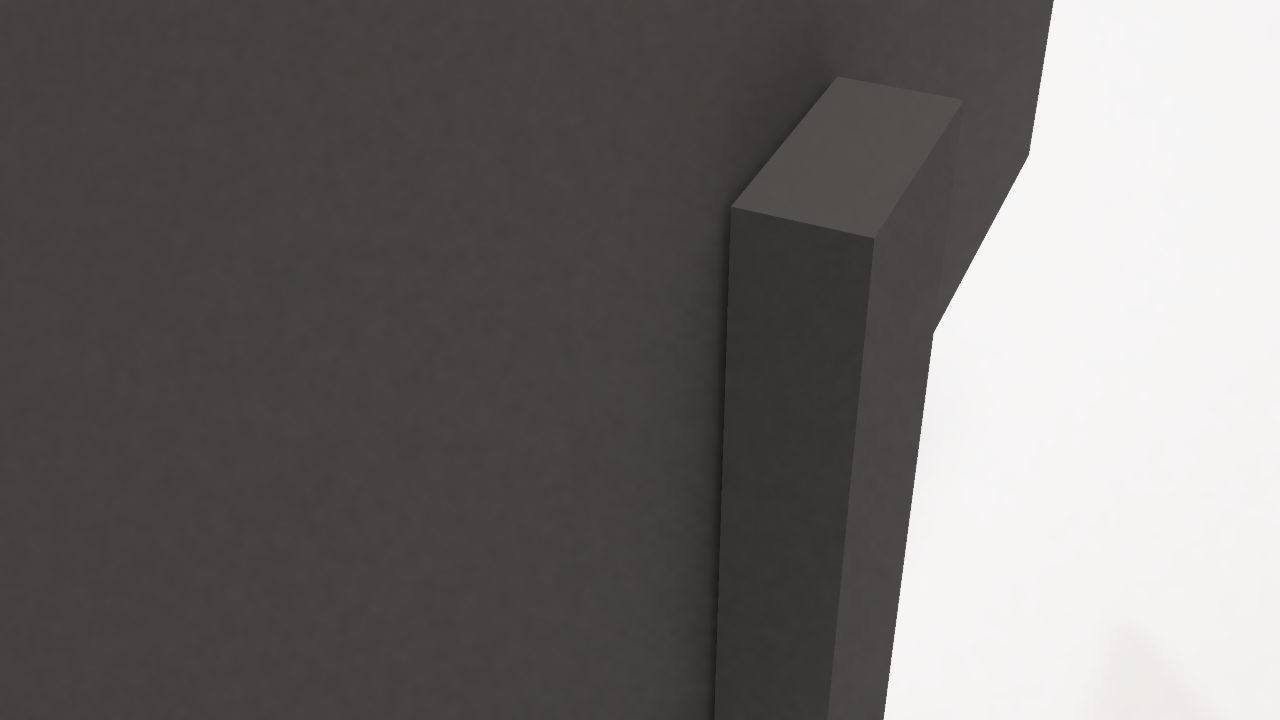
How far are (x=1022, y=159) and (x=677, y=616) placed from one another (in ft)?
1.042

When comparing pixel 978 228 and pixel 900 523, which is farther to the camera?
pixel 978 228

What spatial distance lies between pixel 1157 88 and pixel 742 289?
29.13 inches

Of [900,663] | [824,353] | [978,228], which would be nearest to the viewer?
[824,353]

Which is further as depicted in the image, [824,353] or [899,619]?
[899,619]

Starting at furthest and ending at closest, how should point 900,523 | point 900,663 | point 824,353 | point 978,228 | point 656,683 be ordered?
point 900,663, point 978,228, point 900,523, point 656,683, point 824,353

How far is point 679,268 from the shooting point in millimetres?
243

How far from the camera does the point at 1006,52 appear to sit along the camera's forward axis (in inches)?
18.42

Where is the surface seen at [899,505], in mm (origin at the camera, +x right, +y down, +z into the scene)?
(56, 32, 331)

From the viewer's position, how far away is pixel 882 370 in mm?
278

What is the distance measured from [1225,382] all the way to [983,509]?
0.492ft

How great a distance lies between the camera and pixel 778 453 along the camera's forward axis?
0.280m

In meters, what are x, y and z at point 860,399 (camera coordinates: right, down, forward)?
(0.039, 0.007, 0.266)

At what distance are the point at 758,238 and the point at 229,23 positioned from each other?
14.0cm

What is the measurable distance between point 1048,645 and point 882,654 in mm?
216

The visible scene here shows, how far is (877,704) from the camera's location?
372 mm

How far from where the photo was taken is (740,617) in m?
0.308

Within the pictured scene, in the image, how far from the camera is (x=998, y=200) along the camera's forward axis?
1.720 ft

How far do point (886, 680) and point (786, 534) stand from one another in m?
0.103

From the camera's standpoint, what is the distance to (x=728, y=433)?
282 millimetres

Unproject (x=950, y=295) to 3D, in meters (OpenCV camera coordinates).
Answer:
(0.098, -0.020, 0.482)

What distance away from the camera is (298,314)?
14.7 cm

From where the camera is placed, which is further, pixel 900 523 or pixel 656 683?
pixel 900 523
